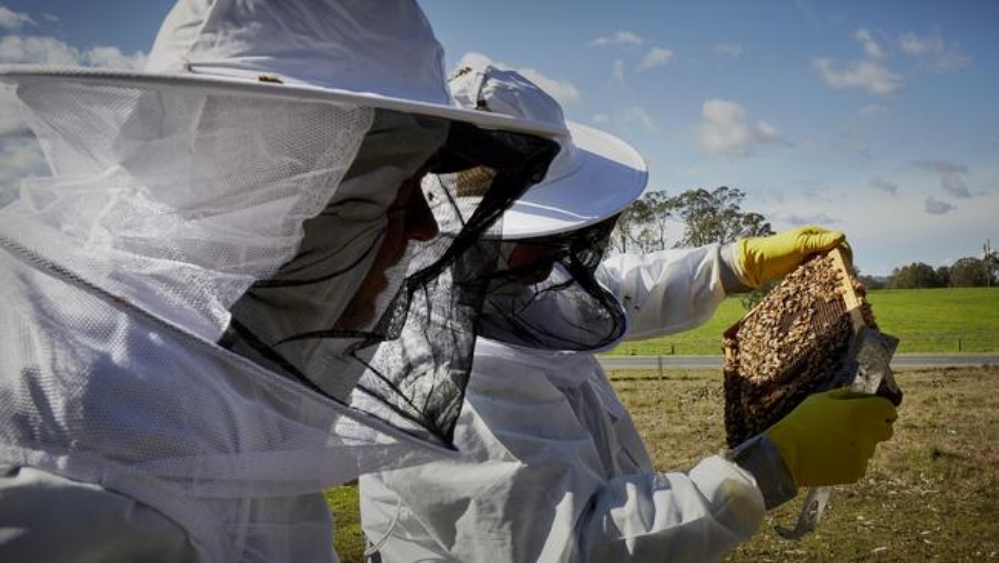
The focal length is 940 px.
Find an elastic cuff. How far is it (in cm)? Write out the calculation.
Position in the image: (766, 469)
Edges: (746, 440), (787, 500)
Apparent span = √((787 - 746)² + (500 - 440)²) = 73 px
Actual span ≈ 9.6 cm
Distance from the camera = focal length · actual span / apparent span = 940 · 9.6 / 73 = 123.6 cm
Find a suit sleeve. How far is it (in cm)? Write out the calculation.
Position in the image: (666, 288)
Edges: (612, 293), (721, 282)
Apparent span = √((721 - 612)² + (293 - 282)²) = 110 px
Actual span ≈ 21.1 cm
Distance from the camera = focal length · actual span / apparent span = 940 · 21.1 / 110 = 180.3 cm
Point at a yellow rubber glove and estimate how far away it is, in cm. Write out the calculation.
Position in the image: (832, 436)
Edges: (783, 457), (893, 409)
Apparent span = √((893 - 783)² + (457 - 409)²) = 120 px
Actual span ≈ 16.3 cm
Distance from the camera = focal length · actual span / apparent span = 940 · 16.3 / 120 = 127.7 cm
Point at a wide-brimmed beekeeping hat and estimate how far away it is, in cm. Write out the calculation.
Position in the image: (575, 165)
Edges: (469, 65), (610, 216)
Apparent span = √((610 - 469)² + (216 - 65)²) = 207 px
Actual span ≈ 31.3 cm
Distance from the camera = focal length · actual span / apparent span = 940 · 31.3 / 207 = 142.1 cm
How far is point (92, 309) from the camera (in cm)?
78.0
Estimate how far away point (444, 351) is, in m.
1.051
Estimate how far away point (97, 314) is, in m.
0.780
